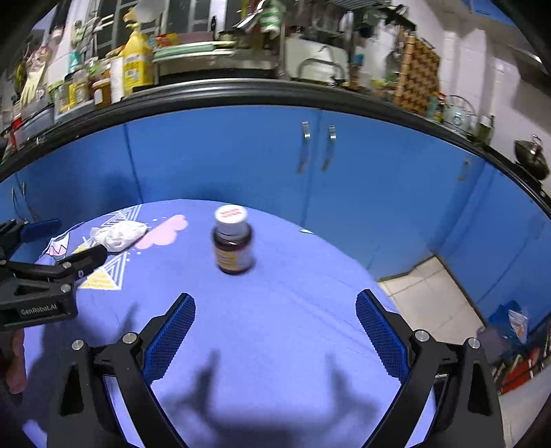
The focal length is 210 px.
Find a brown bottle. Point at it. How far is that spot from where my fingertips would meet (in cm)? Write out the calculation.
Where the fingertips would meet: at (276, 292), depth ≈ 12.9 cm
Brown bottle: at (233, 250), depth ≈ 20.4 cm
Forward = object depth − fingertip depth = 20.4 − 12.9 = 7.5 cm
Right of the fingertips ≈ -4.1 cm
Down from the fingertips ≈ -2.1 cm
Straight-line distance = √(forward² + right² + down²) = √(7.5² + (-4.1)² + (-2.1)²) = 8.8 cm
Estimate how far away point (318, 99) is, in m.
0.345
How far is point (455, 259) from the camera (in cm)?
95.1
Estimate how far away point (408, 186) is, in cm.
57.6
